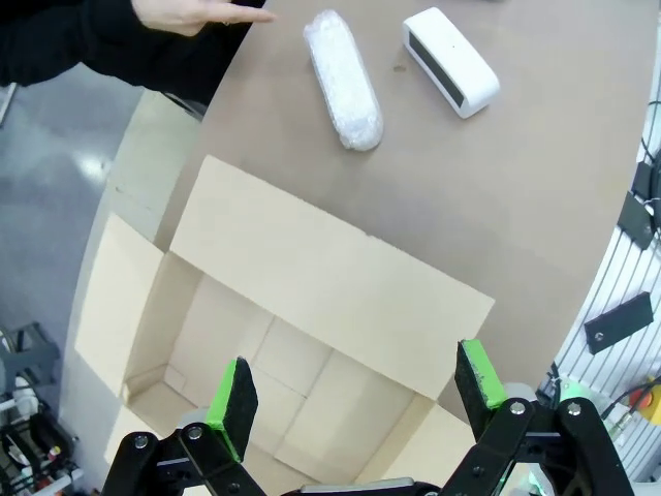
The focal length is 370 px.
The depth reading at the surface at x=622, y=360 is 517 mm.
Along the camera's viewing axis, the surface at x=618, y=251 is 519 mm out.
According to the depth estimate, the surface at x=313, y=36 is 397 mm from the camera.
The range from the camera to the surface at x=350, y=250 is 364 mm.
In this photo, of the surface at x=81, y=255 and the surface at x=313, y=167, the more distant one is the surface at x=81, y=255.
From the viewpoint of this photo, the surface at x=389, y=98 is 457 mm away.
